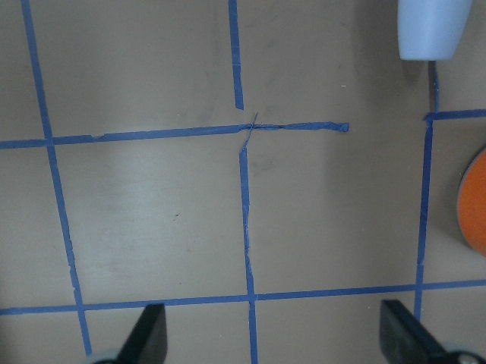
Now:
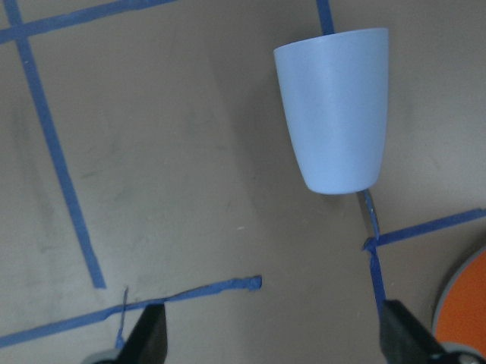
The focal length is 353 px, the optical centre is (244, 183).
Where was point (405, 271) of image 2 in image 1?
[450, 142]
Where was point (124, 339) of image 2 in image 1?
[247, 148]
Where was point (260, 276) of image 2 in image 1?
[348, 123]
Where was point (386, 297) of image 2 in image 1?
[431, 159]
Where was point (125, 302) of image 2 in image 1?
[254, 123]
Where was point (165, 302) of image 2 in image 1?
[280, 129]
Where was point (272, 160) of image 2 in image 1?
[376, 40]
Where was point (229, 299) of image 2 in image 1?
[323, 135]
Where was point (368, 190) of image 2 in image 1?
[438, 74]
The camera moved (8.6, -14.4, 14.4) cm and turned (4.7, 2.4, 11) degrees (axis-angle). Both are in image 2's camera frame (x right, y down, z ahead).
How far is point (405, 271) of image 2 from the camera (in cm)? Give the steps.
Same point in image 1: (450, 142)
Lens distortion: small
With the camera's turn undone = (450, 142) rotated by (-4.7, -2.4, -11) degrees = (420, 136)
Parallax in y = 136 - 271 = -135 px
Pixels from centre = 136 - 183 = -47 px
Depth = (focal length * move down - pixels from centre * move ahead) / parallax = (353 * (-14.4) - (-47) * 14.4) / (-135) = (-5083.2 - (-676.8)) / (-135) = -4406.4 / (-135) = 32.6 cm
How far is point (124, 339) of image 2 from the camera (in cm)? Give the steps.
Same point in image 1: (247, 148)
Lens distortion: small
With the camera's turn undone = (247, 148) rotated by (-4.7, -2.4, -11) degrees = (228, 178)
Parallax in y = 178 - 339 = -161 px
Pixels from centre = 178 - 183 = -5 px
Depth = (focal length * move down - pixels from centre * move ahead) / parallax = (353 * (-14.4) - (-5) * 14.4) / (-161) = (-5083.2 - (-72)) / (-161) = -5011.2 / (-161) = 31.1 cm
